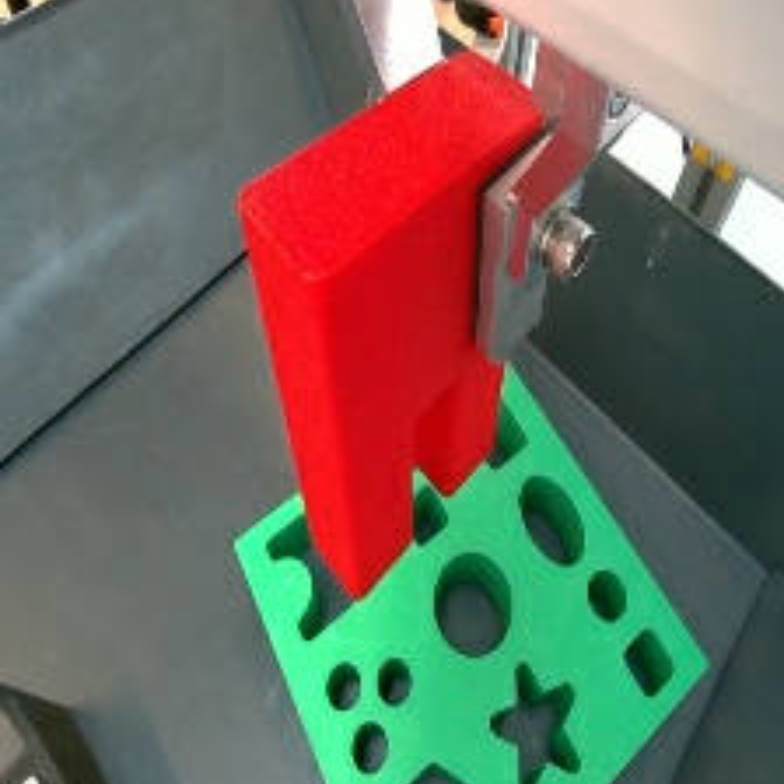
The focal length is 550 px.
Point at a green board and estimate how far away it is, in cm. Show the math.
Location: (582, 649)
Edges: (310, 734), (631, 548)
Size in the image = sqrt((631 - 310)**2 + (734 - 548)**2) = 371 px
Physical size ~ 23.0 cm
Depth = focal length * physical size / size in the image = 550 * 23.0 / 371 = 34.1 cm
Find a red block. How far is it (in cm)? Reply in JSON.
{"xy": [365, 243], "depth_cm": 10.2}
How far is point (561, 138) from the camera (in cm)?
11.4
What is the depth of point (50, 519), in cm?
42.9
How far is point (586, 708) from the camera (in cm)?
33.9
